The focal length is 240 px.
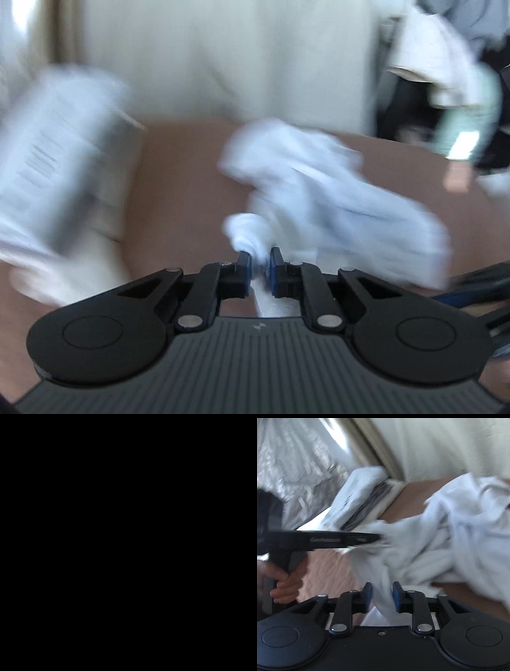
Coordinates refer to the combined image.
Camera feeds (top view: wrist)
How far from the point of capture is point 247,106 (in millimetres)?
644

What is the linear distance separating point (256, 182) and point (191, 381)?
1.094 feet

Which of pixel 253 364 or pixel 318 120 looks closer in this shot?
pixel 253 364

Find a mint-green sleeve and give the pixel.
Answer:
(466, 127)

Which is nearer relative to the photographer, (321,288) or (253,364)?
(253,364)

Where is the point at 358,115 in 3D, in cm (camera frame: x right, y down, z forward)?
(34.3, -31.4, 71.4)

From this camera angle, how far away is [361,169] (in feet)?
1.476

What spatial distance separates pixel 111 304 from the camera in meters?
0.063

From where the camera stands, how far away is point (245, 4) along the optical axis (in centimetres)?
45.2

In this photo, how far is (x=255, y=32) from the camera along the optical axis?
20.17 inches

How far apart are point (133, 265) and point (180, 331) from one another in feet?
0.722

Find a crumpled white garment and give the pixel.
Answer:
(319,191)

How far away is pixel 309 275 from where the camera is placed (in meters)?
0.094

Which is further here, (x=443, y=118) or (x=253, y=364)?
(x=443, y=118)

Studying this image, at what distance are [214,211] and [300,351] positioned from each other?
0.278 metres

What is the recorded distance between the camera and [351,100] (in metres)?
0.682

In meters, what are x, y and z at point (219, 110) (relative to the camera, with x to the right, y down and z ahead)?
(-0.115, -0.291, 0.661)

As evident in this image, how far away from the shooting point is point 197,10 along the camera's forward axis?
0.457 meters

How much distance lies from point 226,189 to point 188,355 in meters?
0.314
